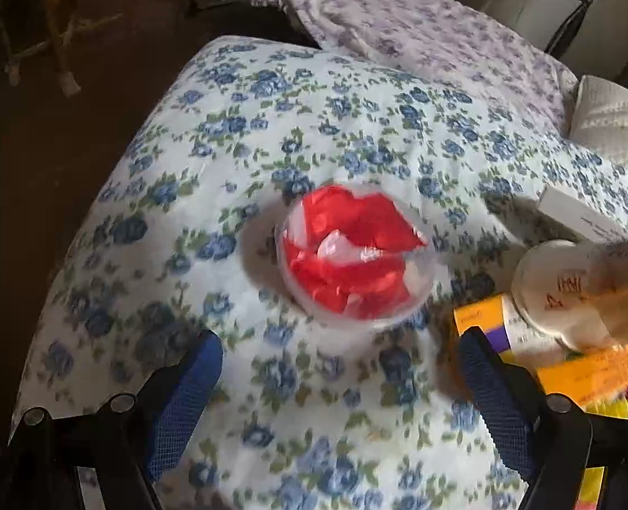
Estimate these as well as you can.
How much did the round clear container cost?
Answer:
I can't tell its price from the photo.
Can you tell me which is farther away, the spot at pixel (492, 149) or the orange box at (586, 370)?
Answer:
the spot at pixel (492, 149)
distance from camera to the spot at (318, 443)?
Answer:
111mm
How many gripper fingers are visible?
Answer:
Two.
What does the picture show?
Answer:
A two-fingered gripper is over a white cloth with blue flowers, facing a round clear container with red and whitish contents, with small boxes and other items to the right.
